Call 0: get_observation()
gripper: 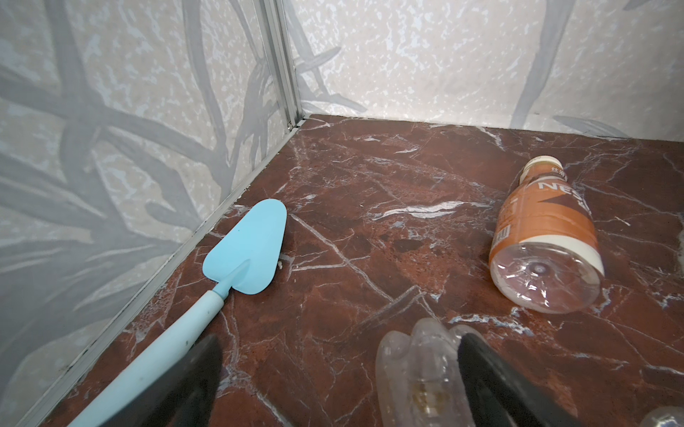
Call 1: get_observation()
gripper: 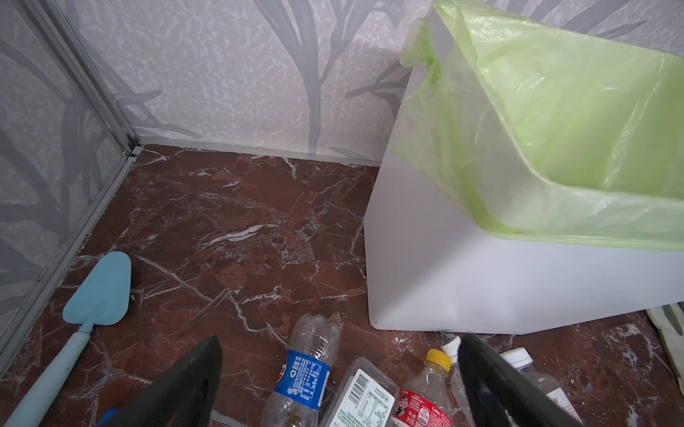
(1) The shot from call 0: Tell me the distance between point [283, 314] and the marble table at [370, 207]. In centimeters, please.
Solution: 13.5 cm
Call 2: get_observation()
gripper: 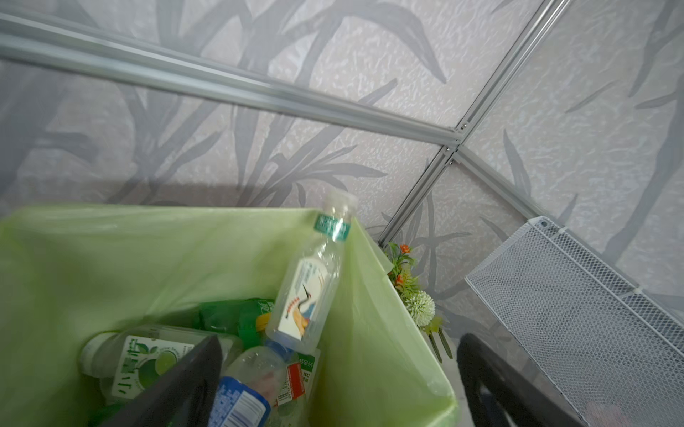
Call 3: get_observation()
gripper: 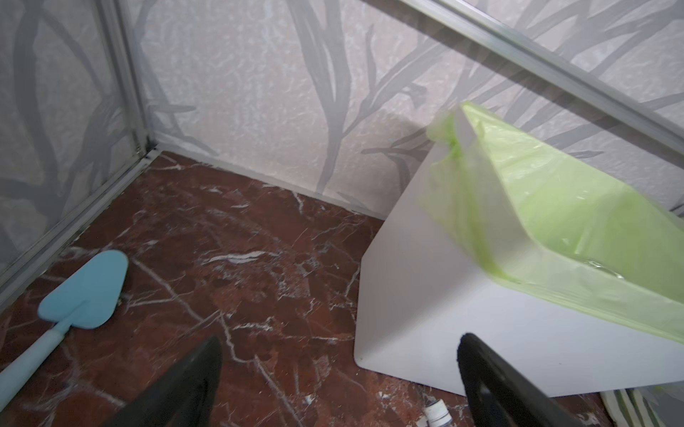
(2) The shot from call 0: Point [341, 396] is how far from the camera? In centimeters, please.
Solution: 15.4 cm
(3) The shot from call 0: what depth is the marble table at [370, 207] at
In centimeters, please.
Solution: 26.6 cm
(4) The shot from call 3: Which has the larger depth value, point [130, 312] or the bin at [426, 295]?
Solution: Point [130, 312]
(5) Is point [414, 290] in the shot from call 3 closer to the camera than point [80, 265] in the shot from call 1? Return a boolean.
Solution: True
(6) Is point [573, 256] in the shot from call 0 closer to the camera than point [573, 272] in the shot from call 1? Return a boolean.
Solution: True
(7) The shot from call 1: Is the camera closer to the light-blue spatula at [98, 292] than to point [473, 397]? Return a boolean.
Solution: False
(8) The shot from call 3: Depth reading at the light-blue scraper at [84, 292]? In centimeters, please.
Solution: 30.0 cm
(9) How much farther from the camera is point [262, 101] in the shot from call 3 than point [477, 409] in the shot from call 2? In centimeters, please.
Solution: 38.2 cm
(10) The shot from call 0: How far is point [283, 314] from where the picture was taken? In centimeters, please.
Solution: 19.3 cm
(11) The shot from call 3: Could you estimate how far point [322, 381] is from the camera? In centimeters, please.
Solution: 34.0 cm
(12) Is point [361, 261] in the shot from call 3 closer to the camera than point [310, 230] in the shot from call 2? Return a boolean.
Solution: False
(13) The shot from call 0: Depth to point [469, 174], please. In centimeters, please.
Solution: 28.9 cm
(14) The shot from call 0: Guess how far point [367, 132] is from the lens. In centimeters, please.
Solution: 37.7 cm
